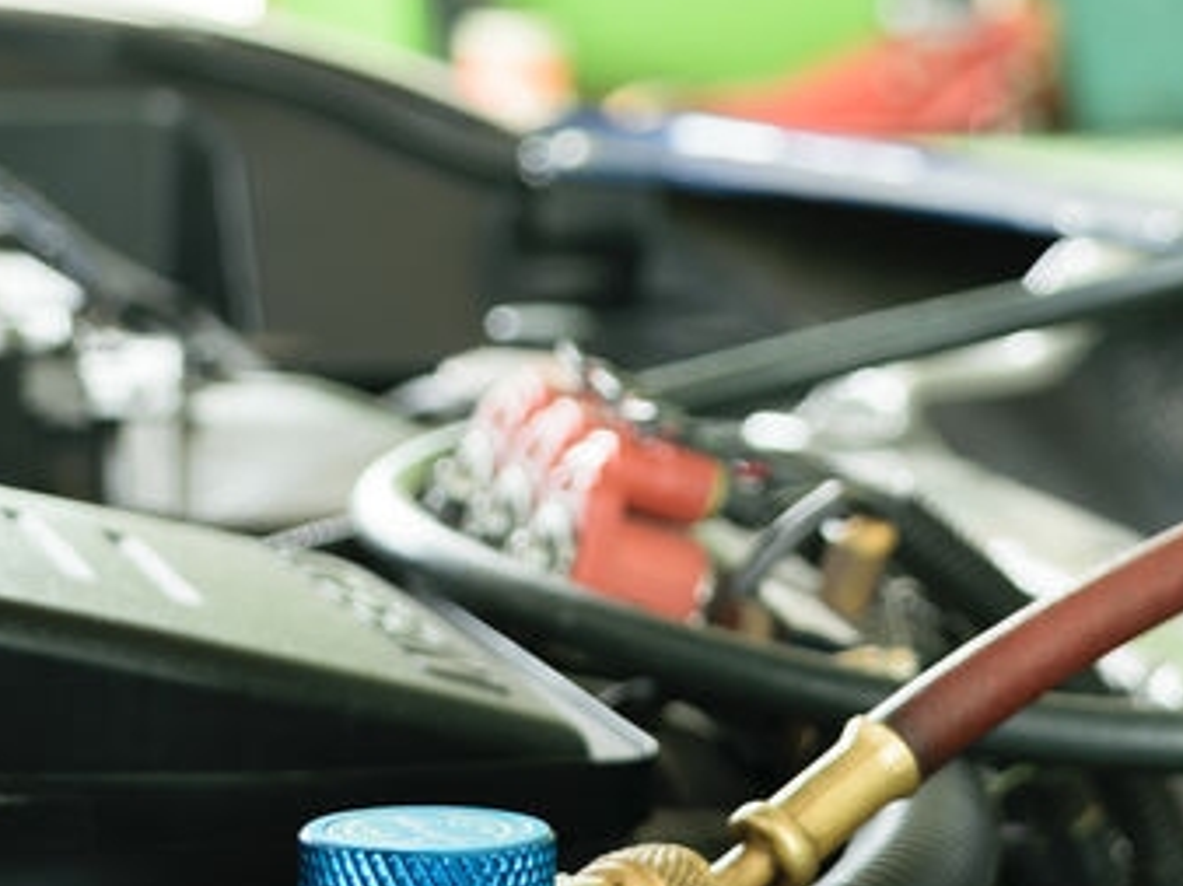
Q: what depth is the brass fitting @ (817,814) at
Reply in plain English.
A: Maybe 555 millimetres.
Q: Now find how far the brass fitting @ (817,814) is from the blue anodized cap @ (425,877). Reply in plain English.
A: Approximately 74 millimetres.
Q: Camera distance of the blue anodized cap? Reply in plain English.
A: The depth is 493 millimetres.
